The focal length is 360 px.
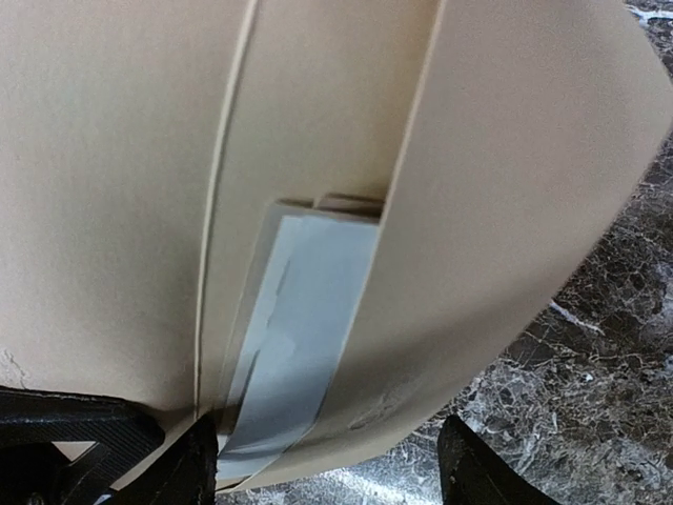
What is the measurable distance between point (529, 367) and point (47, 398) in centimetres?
22.5

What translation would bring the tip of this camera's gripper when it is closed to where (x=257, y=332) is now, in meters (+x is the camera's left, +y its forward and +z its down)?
(0.013, -0.028, -0.037)

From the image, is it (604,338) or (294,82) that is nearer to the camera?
(294,82)

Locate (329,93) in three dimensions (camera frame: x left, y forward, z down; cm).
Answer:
(0.0, 4.3, -2.1)

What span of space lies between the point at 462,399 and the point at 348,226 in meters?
0.20

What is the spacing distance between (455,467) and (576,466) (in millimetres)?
146

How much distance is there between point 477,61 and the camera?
0.04 m

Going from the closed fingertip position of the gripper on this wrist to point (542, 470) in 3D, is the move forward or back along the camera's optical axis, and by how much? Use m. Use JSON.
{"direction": "forward", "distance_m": 0.065}

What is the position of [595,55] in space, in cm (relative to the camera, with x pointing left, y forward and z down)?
(-4.7, 4.4, -3.4)

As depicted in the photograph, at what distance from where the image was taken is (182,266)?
5.3cm

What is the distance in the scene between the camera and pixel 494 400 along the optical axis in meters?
0.19

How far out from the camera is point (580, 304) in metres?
0.17

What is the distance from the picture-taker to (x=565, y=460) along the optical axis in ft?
0.50

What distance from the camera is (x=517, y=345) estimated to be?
0.633 feet

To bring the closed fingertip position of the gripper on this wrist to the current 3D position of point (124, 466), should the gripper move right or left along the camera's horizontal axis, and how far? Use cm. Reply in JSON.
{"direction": "left", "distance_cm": 5.4}

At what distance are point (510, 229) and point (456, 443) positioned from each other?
0.181 ft

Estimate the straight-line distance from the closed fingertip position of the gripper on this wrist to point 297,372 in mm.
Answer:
33

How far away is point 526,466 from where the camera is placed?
0.17 metres

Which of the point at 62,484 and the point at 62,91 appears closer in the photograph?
the point at 62,91

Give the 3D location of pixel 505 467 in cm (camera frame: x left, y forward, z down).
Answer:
(-3.9, 6.3, 4.7)

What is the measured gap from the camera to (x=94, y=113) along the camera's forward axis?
36 millimetres

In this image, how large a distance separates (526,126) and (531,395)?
7.39 inches

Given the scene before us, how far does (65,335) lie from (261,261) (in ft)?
0.13

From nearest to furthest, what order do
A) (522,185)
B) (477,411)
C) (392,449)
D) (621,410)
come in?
(522,185) → (621,410) → (477,411) → (392,449)

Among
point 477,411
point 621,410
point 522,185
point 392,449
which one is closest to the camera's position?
point 522,185

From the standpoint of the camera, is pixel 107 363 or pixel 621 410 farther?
pixel 621 410

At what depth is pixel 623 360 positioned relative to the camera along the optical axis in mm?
149
